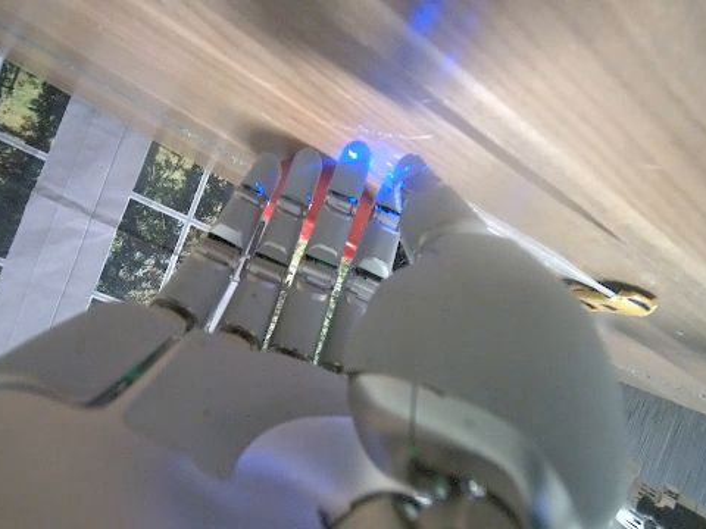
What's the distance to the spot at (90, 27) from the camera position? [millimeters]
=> 242 mm
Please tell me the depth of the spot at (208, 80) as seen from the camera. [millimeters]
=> 238 mm
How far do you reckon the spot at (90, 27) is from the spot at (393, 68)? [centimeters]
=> 25.7 cm
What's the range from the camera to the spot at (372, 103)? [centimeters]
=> 17.4 cm
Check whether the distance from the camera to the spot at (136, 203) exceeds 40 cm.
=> Yep
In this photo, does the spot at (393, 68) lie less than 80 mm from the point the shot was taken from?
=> Nope
